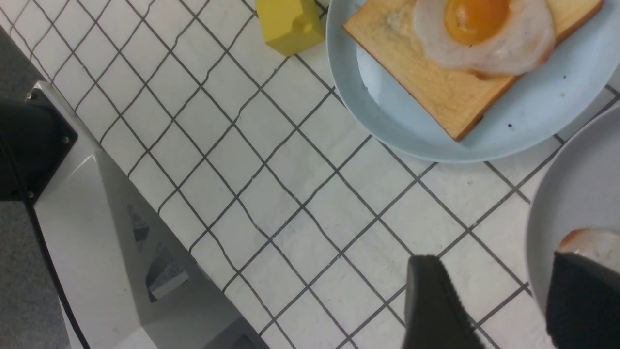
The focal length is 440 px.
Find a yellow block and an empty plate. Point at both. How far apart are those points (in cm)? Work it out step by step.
Yellow block: at (289, 22), depth ≈ 31.9 cm
Empty plate: at (397, 121), depth ≈ 31.8 cm
Offset in the image plane ≈ 10.7 cm
Depth offset = 31.9 − 31.8 = 0.1 cm
Total distance = √(offset in the image plane² + depth offset²) = √(10.7² + 0.1²) = 10.7 cm
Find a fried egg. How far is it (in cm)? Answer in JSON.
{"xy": [479, 34], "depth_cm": 27.7}
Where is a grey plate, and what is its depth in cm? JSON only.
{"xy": [566, 193], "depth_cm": 27.2}
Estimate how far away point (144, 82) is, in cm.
41.9
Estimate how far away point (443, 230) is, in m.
0.304
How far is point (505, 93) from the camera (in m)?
0.291
